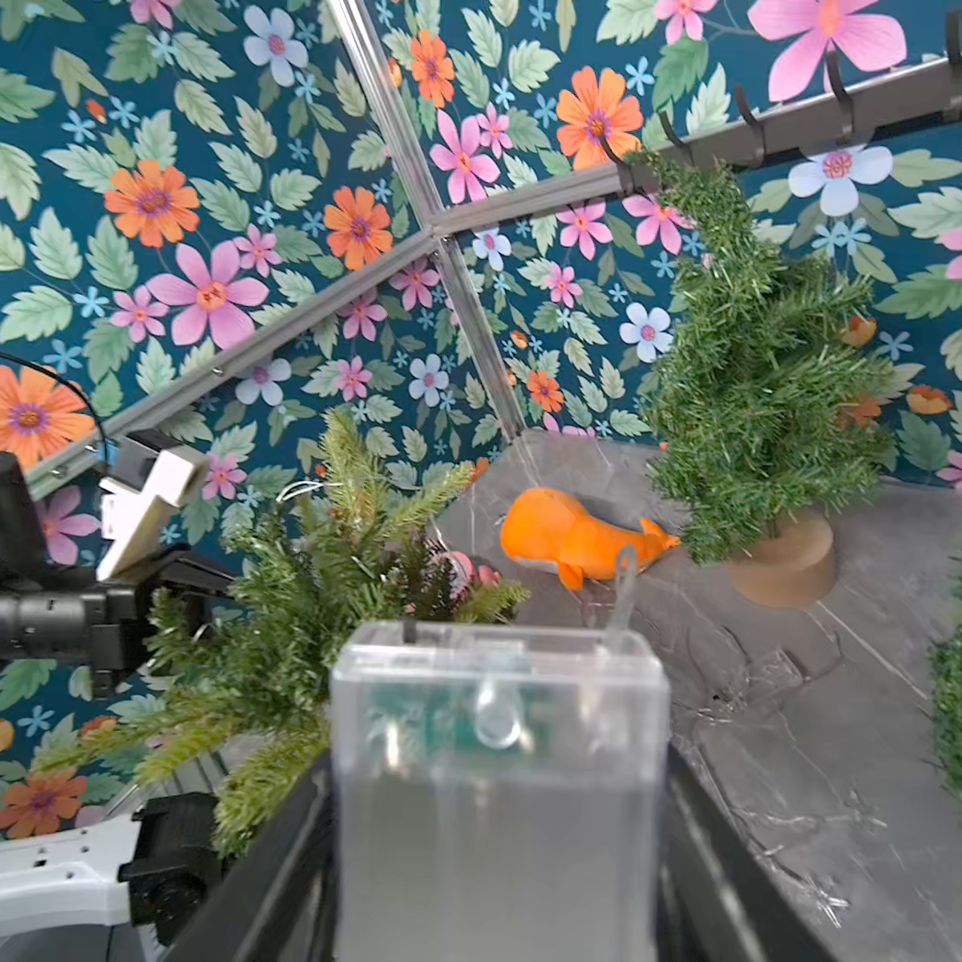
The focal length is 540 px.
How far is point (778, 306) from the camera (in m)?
0.41
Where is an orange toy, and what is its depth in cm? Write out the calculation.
Pixel: (558, 539)
Endpoints: (573, 590), (596, 518)
Size in pixels = √((596 - 573)² + (590 - 518)²) = 76 px
True size ≈ 9.0 cm
Depth = focal length · true size / size in pixels = 540 · 9.0 / 76 = 63.9 cm
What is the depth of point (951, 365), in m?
0.56
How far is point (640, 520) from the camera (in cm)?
75.7
